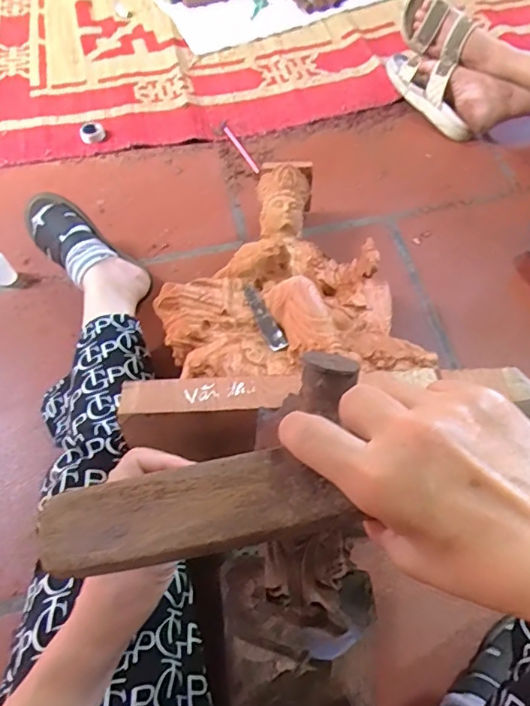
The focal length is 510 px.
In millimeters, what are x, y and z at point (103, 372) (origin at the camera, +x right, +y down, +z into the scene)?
(-210, 25, 661)

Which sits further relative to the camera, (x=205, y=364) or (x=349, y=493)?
(x=205, y=364)

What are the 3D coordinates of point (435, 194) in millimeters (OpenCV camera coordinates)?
(316, -294, 951)

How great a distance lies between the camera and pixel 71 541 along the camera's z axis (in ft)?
0.789

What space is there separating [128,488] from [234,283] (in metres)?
0.475

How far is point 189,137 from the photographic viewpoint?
1.046 metres

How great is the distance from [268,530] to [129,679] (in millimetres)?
296

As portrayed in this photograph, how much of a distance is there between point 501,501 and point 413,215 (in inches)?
32.20

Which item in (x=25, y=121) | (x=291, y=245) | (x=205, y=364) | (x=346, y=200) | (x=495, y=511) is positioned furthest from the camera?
(x=25, y=121)

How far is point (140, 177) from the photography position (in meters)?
1.004

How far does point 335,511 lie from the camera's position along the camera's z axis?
8.83 inches

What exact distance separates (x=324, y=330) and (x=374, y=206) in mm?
470

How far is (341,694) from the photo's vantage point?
449 millimetres

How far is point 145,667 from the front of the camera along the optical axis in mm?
432

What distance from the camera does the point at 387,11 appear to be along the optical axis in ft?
4.090

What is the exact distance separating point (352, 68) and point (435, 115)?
0.259 meters

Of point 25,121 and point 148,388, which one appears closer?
point 148,388

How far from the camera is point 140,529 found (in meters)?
0.237

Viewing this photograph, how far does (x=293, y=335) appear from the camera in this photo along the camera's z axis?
59.2 centimetres

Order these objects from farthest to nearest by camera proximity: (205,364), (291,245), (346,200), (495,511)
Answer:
(346,200), (291,245), (205,364), (495,511)

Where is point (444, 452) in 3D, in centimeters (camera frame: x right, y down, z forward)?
(6.8, 3.8, 19.1)

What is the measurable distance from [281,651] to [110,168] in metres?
0.915

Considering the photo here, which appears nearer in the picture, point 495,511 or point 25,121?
point 495,511
